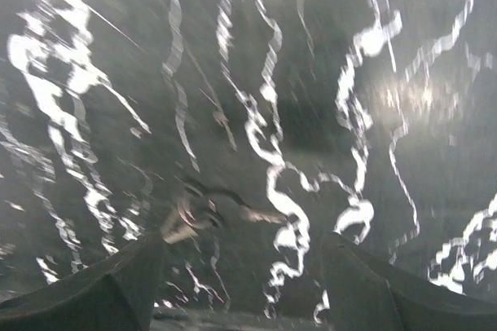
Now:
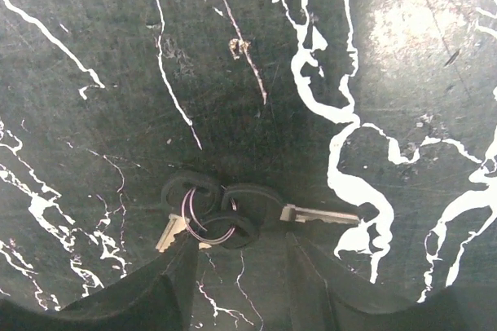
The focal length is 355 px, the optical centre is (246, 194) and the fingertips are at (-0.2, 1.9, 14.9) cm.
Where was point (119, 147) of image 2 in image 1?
[150, 165]
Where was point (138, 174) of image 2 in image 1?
[158, 182]
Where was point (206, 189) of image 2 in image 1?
[197, 194]
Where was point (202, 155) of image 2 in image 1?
[197, 174]
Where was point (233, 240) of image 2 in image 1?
[210, 229]
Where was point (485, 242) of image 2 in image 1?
[366, 247]
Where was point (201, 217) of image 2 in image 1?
[192, 212]
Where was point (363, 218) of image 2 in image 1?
[290, 222]
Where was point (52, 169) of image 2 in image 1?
[109, 175]
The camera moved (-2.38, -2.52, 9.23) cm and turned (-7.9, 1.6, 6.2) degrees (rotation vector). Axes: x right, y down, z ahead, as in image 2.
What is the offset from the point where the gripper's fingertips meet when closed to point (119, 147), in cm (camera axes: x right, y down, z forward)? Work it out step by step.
In image 1: (150, 165)
Lens distortion: small
Without the rotation = (150, 165) rotated by (7.9, -1.6, -6.2) degrees = (132, 126)
Parallax in y = 126 - 147 = -21 px
Pixels from centre = 126 - 194 = -68 px
Depth = (focal length × move down - pixels from centre × move ahead) / parallax = (355 × (-2.52) - (-68) × 9.23) / (-21) = (-894.6 - (-627.64)) / (-21) = -266.96 / (-21) = 12.7 cm
Right of the camera = (x - centre x) × depth / focal length = (119 - 246) × 12.7 / 355 = -4.5 cm
Down from the camera = (y - centre y) × depth / focal length = (147 - 194) × 12.7 / 355 = -1.7 cm
Offset = (right, down, depth) - fingertips = (-4.5, -1.7, 12.7) - (-0.2, 1.9, 14.9) = (-4.3, -3.6, -2.2) cm
Between the fingers? no
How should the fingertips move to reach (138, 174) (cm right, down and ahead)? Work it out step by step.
In image 1: (158, 182)
Lens distortion: small
Without the rotation = (158, 182) rotated by (7.9, -1.6, -6.2) degrees = (143, 143)
Parallax in y = 143 - 174 = -31 px
Pixels from centre = 143 - 194 = -51 px
Depth = (focal length × move down - pixels from centre × move ahead) / parallax = (355 × (-2.52) - (-51) × 9.23) / (-31) = (-894.6 - (-470.73)) / (-31) = -423.87 / (-31) = 13.7 cm
Right of the camera = (x - centre x) × depth / focal length = (138 - 246) × 13.7 / 355 = -4.2 cm
Down from the camera = (y - centre y) × depth / focal length = (174 - 194) × 13.7 / 355 = -0.8 cm
Offset = (right, down, depth) - fingertips = (-4.2, -0.8, 13.7) - (-0.2, 1.9, 14.9) = (-4.0, -2.7, -1.2) cm
Between the fingers? no
